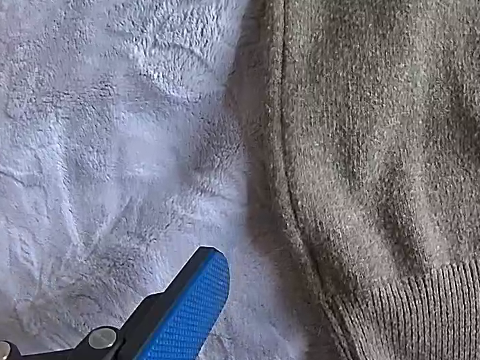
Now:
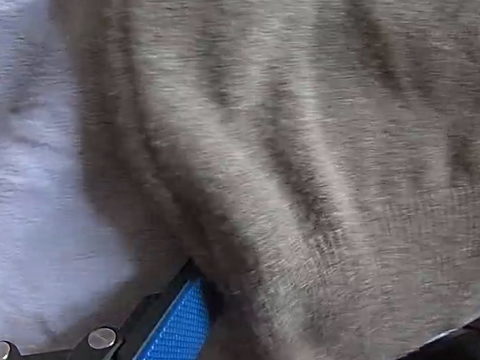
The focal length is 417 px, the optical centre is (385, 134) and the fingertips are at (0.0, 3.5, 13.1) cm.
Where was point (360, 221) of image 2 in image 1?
[450, 270]
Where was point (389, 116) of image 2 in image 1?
out of view
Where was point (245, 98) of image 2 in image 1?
[369, 175]
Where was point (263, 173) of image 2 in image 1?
[371, 229]
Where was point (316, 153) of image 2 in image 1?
[417, 217]
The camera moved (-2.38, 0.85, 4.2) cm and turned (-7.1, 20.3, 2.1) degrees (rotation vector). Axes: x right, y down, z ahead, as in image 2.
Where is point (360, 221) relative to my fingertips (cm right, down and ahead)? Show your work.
Same point in image 1: (450, 270)
Lens distortion: too large to triangulate
Estimated depth ≈ 12.8 cm
Right of the camera = (x - centre x) * depth / focal length = (360 - 385) * 12.8 / 417 = -0.8 cm
Down from the camera = (y - centre y) * depth / focal length = (221 - 134) * 12.8 / 417 = 2.7 cm
Offset = (right, down, depth) - fingertips = (-0.8, 2.7, 12.8) - (0.0, 3.5, 13.1) = (-0.8, -0.8, -0.3) cm
Would the fingertips close on that exact spot? yes
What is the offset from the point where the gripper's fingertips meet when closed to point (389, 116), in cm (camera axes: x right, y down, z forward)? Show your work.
Same point in image 1: out of view, so can't triangulate
Estimated depth ≈ 13.9 cm
Right of the camera = (x - centre x) * depth / focal length = (389 - 385) * 13.9 / 417 = 0.1 cm
Down from the camera = (y - centre y) * depth / focal length = (116 - 134) * 13.9 / 417 = -0.6 cm
Offset = (right, down, depth) - fingertips = (0.1, -0.6, 13.9) - (0.0, 3.5, 13.1) = (0.1, -4.1, 0.8) cm
Would the fingertips close on that exact spot? no
